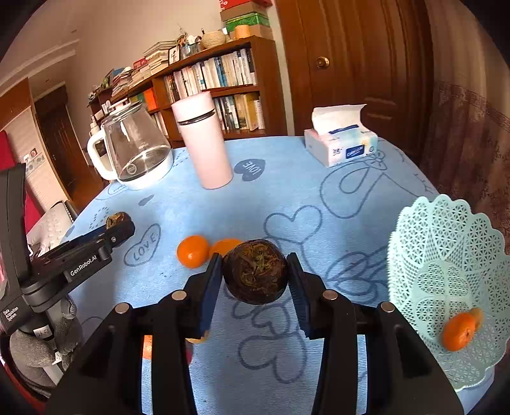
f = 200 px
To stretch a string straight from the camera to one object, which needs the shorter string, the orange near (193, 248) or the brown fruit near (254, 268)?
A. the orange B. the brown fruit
B
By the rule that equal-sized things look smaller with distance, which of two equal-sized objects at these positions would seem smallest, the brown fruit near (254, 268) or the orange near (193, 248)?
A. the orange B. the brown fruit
A
